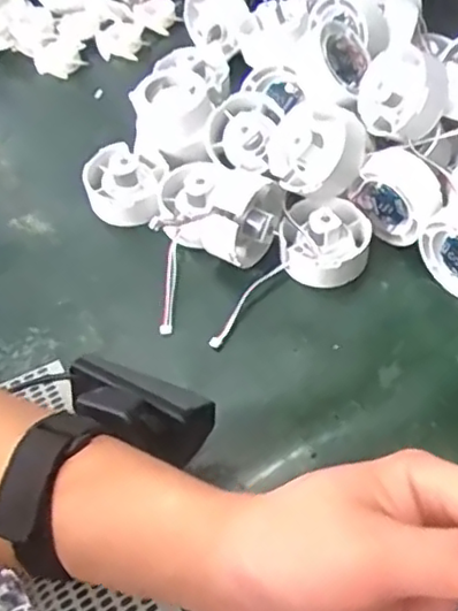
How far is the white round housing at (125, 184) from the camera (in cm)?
47.4
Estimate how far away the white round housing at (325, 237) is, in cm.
43.6
